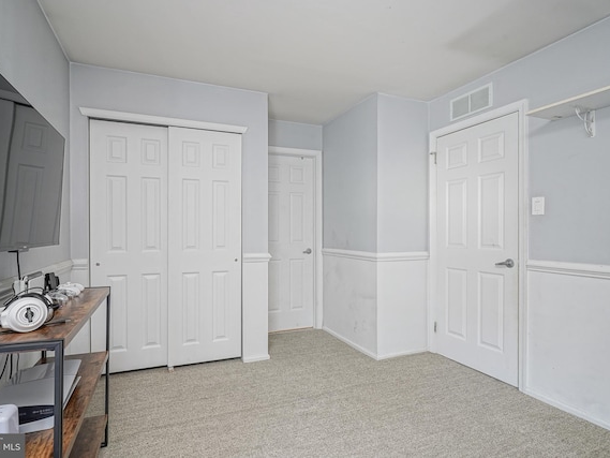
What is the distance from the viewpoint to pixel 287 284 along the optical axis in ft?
13.3

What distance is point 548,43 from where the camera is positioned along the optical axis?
2348 millimetres

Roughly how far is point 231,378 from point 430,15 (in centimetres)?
283

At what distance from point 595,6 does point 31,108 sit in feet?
9.50

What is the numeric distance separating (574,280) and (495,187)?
859 millimetres

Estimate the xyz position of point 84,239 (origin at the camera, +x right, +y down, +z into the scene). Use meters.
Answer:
(-1.70, 0.08, 2.57)

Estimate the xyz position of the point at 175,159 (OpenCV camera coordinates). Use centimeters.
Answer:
(-108, -58, 280)

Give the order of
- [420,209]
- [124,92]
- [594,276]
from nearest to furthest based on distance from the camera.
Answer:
1. [594,276]
2. [124,92]
3. [420,209]

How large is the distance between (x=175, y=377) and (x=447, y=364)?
2.30 meters

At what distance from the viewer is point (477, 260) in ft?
9.48

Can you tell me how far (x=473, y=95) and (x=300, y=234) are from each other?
2.23 metres

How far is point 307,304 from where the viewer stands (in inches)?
164

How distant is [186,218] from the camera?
9.33ft

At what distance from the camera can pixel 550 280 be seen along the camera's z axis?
2.37 m

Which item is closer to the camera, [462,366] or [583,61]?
[583,61]

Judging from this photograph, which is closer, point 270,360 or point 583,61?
point 583,61

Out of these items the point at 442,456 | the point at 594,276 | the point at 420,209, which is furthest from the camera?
the point at 420,209

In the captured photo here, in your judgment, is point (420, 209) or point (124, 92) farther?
point (420, 209)

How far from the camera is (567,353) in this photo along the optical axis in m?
2.27

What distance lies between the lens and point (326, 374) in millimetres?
2763

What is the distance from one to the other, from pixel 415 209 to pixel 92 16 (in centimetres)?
289

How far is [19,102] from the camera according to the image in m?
1.25

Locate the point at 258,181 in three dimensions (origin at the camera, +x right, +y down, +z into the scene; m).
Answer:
(-0.42, -0.43, 3.10)
